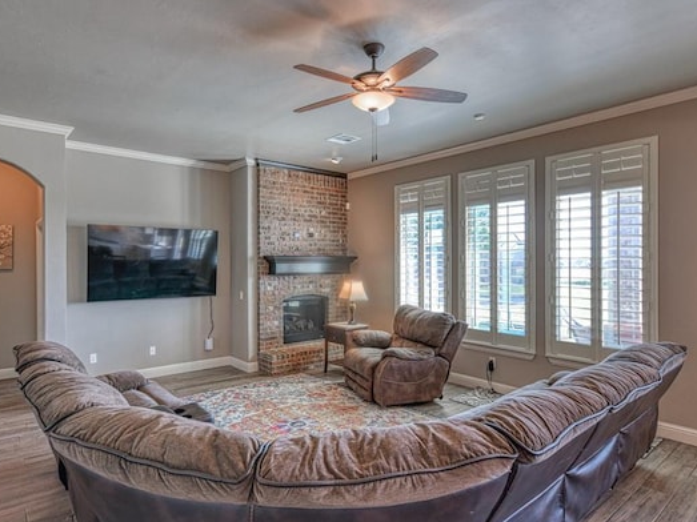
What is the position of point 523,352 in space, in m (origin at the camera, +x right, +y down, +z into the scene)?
(1.87, 0.98, 4.80)

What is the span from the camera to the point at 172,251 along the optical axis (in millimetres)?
5485

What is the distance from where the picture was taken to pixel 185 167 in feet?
19.1

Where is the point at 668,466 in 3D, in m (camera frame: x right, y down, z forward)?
(2.31, 1.49, 3.29)

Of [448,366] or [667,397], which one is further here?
[448,366]

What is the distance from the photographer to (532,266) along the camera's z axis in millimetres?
4717

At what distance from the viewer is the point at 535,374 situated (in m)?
4.74

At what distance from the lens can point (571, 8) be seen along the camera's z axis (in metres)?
2.47

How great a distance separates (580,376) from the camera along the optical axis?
2.23 meters

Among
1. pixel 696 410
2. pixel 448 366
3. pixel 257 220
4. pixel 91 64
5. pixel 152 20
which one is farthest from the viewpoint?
pixel 257 220

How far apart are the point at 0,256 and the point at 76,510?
4750 mm

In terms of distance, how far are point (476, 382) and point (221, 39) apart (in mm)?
4469

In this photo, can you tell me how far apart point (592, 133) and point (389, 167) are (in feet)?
8.59

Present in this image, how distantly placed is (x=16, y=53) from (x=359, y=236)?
4761 millimetres

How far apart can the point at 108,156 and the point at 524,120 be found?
4.75 meters

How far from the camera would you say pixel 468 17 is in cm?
252

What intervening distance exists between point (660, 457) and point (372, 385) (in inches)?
93.3

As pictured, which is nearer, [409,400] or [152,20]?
[152,20]

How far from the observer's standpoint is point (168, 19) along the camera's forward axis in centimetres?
243

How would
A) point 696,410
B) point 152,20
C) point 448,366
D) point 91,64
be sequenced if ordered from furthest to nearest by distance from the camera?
point 448,366, point 696,410, point 91,64, point 152,20

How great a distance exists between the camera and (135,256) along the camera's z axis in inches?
203

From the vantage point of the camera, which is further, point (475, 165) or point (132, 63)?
point (475, 165)

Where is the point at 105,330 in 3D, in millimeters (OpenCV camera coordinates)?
(-2981, 859, 5136)
